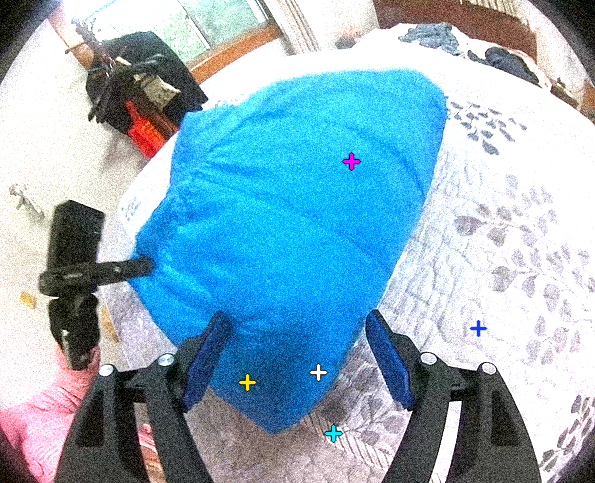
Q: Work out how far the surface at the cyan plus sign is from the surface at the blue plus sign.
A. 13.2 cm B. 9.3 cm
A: A.
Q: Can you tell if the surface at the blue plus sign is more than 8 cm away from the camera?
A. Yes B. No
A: A.
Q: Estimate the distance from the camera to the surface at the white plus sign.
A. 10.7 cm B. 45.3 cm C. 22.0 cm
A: A.
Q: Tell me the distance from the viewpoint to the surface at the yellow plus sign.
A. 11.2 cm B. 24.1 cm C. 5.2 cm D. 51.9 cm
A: A.
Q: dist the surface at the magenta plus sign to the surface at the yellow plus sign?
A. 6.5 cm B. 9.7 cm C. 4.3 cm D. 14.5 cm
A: D.
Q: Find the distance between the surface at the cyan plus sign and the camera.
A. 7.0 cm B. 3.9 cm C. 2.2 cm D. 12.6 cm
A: D.
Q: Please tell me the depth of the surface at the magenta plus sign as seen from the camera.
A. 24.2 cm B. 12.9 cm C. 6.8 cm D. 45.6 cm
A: B.
